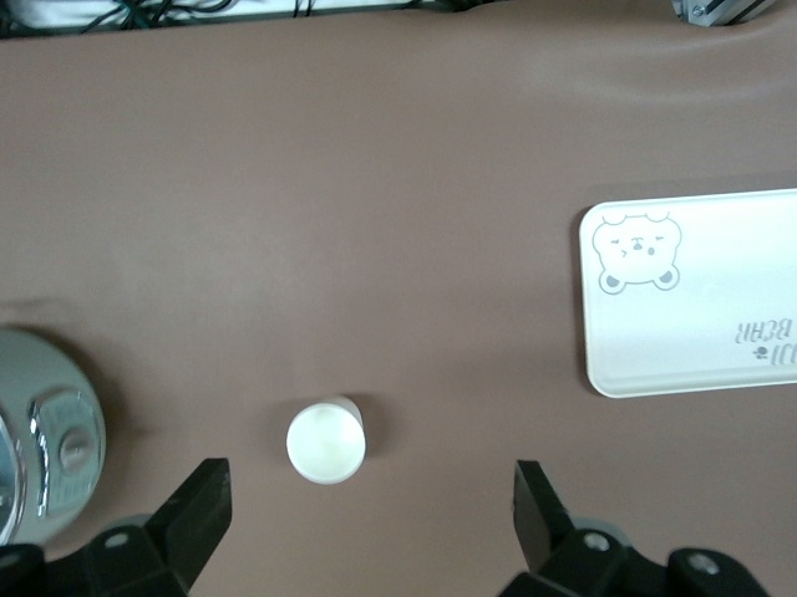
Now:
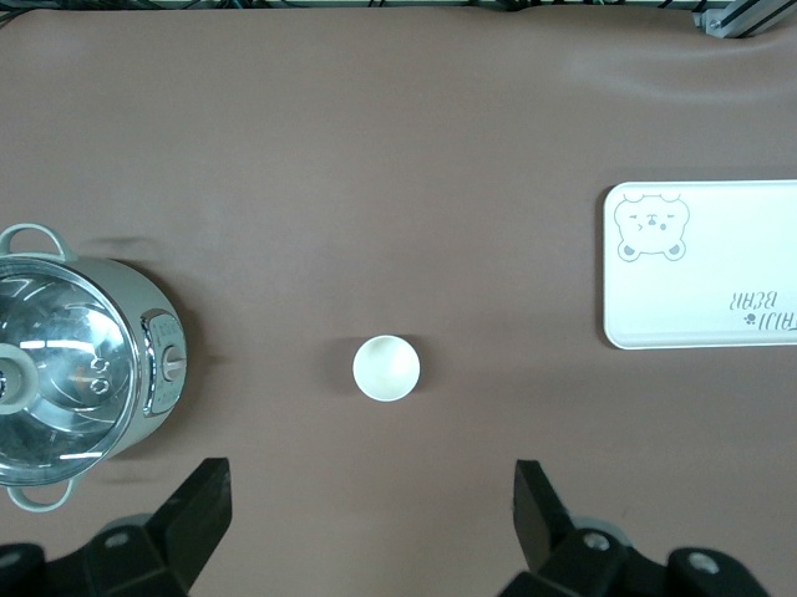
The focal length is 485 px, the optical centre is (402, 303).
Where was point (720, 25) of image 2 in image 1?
[705, 11]
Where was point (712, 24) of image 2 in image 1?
[696, 10]
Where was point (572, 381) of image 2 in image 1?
[553, 436]
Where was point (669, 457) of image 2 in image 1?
[673, 518]
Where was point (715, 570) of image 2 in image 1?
on the gripper
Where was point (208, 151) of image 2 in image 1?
[119, 195]
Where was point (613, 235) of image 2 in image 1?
[592, 265]
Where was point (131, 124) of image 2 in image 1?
[29, 170]
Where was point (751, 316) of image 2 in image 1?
[762, 349]
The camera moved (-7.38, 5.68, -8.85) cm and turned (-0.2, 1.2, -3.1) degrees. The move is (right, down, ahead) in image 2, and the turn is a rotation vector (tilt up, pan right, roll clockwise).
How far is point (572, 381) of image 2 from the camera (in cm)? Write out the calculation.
Match in image 1: (553, 436)
Lens distortion: small
With the camera's turn undone = (553, 436) rotated by (0.2, -1.2, 3.1) degrees = (534, 441)
Shift in y = 441 - 381 = 60 px
Pixels from centre = 441 - 303 = 138 px
Depth = (focal length * move down - pixels from centre * move ahead) / shift = (485 * 5.68 - 138 * (-8.85)) / 60 = (2754.8 - (-1221.3)) / 60 = 3976.1 / 60 = 66.3 cm
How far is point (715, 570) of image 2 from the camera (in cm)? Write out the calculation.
Match in image 1: it moves with the camera, so can't triangulate
Estimated depth ≈ 9.2 cm
